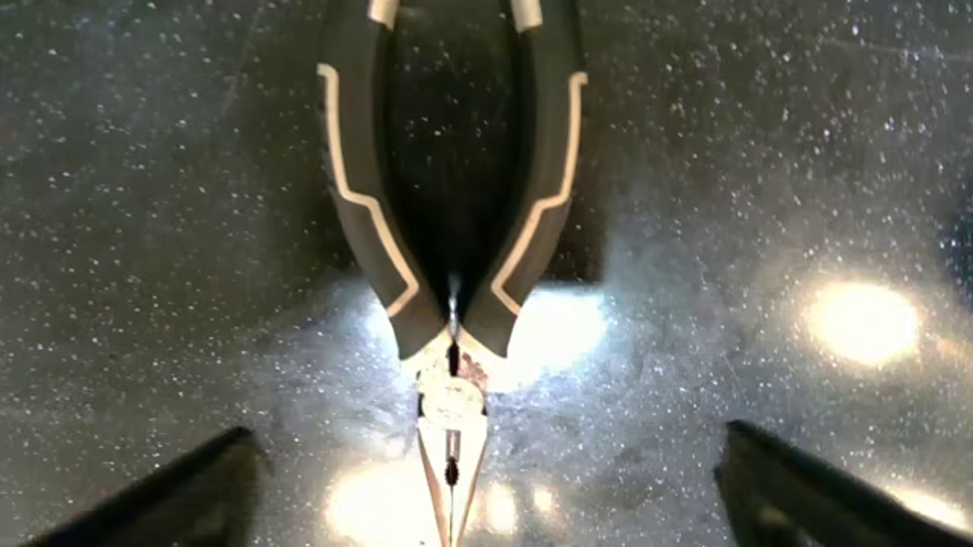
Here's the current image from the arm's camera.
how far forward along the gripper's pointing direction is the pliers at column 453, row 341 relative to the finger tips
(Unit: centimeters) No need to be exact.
Around 3 centimeters
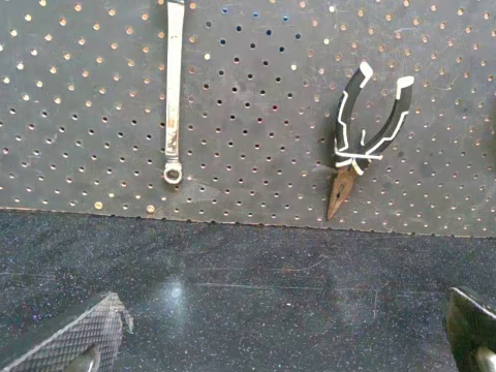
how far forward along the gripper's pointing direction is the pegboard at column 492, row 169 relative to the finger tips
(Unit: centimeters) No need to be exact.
Around 28 centimeters
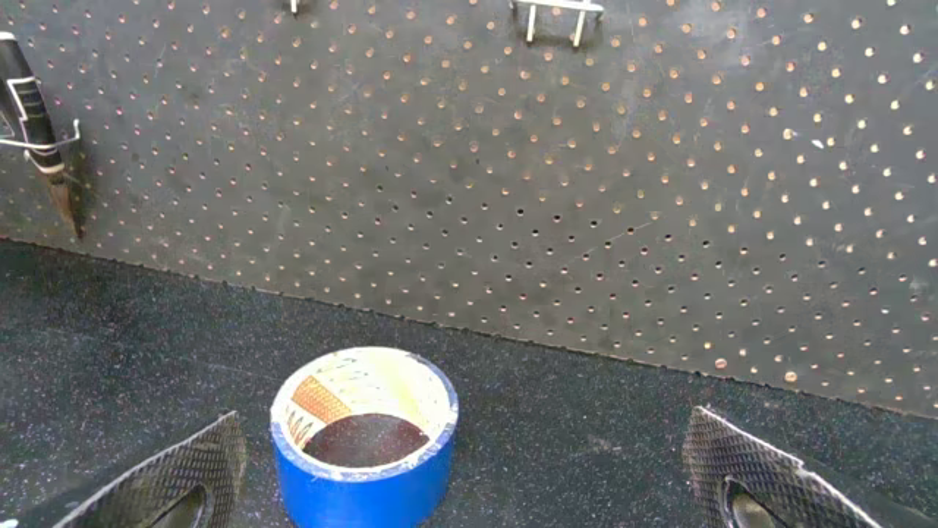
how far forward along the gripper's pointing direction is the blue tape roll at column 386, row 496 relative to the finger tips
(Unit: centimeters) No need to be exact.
Around 6 centimeters
